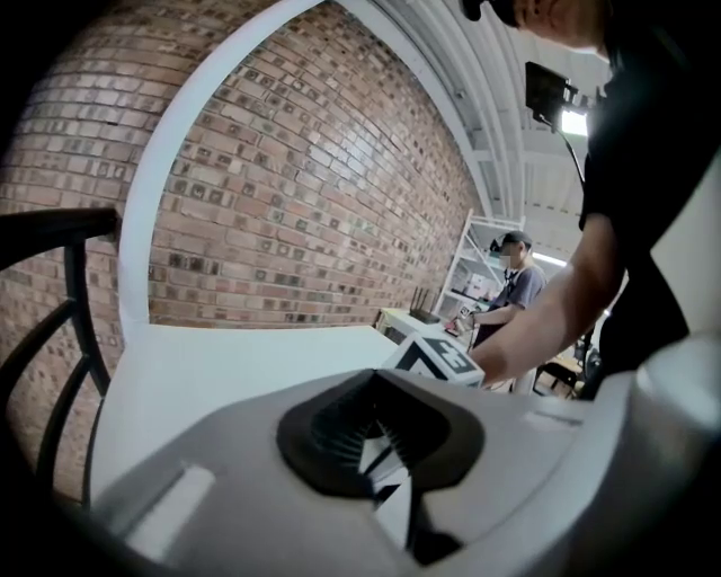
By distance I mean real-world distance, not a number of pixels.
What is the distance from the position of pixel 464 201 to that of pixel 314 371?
2009 millimetres

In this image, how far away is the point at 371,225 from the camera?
0.891 meters

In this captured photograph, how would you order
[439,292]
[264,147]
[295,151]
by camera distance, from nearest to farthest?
[264,147], [295,151], [439,292]

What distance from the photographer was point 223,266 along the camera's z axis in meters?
0.519

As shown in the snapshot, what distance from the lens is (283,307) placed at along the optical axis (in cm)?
72.5

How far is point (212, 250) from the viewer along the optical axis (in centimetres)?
47.7

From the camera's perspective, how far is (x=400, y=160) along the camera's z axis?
0.854 m

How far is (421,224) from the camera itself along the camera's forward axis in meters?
1.176

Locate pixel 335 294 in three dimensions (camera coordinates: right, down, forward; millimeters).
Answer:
(-144, 43, 888)

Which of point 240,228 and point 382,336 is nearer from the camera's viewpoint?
point 240,228

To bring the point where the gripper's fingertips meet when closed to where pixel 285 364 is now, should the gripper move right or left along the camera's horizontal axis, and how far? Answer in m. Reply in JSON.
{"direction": "left", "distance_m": 0.183}

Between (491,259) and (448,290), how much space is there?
0.549 metres

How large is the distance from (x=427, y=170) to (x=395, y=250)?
2.097ft

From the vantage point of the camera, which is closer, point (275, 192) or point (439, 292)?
point (275, 192)

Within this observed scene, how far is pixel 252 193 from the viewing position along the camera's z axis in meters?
0.502

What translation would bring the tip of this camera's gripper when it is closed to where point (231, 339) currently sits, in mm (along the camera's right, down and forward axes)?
(-326, 76, 234)

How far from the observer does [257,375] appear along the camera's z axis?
0.283 metres

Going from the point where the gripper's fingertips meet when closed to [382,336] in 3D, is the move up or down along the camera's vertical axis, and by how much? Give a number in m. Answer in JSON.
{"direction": "down", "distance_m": 0.157}

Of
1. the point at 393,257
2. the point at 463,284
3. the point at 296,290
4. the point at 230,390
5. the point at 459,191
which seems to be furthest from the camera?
the point at 463,284

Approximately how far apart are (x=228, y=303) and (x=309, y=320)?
38.6 cm

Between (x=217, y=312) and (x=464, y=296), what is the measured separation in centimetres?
202.1

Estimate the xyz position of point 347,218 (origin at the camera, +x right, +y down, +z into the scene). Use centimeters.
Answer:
(-7.1, -33.1, 78.4)

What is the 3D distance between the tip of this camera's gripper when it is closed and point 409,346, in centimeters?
6.2

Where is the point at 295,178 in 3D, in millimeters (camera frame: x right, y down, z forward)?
(-261, -424, 576)

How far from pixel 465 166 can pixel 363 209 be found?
1.439m

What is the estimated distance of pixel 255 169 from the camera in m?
0.474
